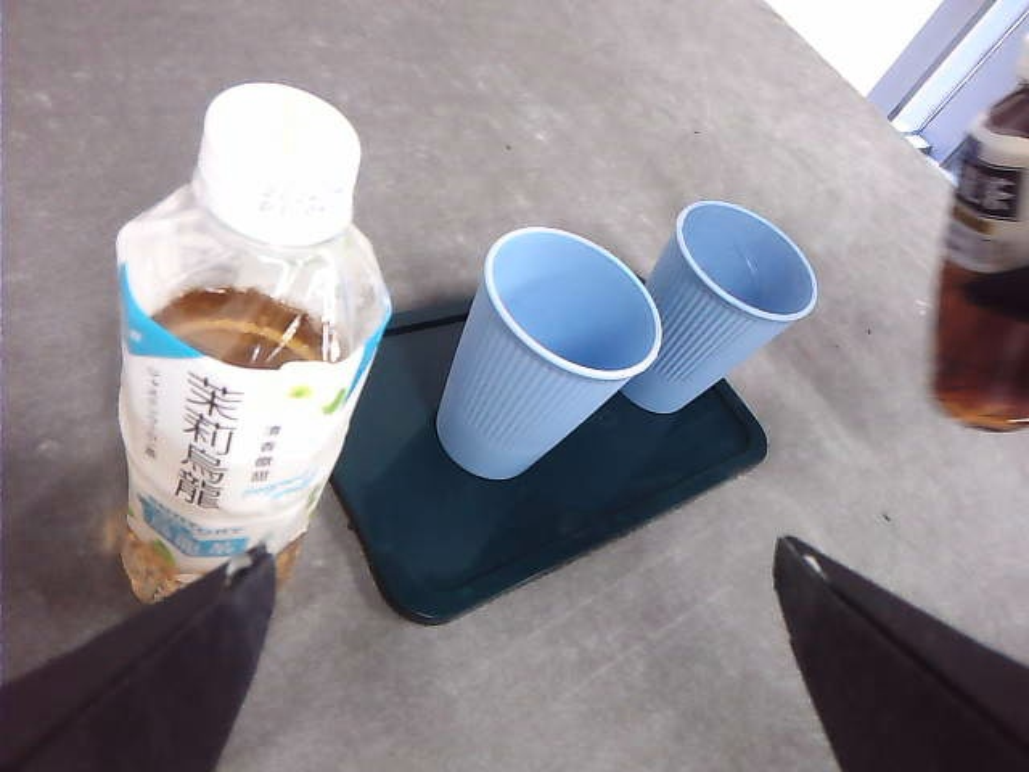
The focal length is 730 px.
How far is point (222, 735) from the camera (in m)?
0.106
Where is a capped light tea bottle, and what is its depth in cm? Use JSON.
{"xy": [243, 356], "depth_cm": 16.2}
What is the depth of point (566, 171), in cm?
56.7
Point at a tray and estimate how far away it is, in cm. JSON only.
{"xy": [484, 549], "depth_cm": 34.6}
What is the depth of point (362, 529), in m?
0.325
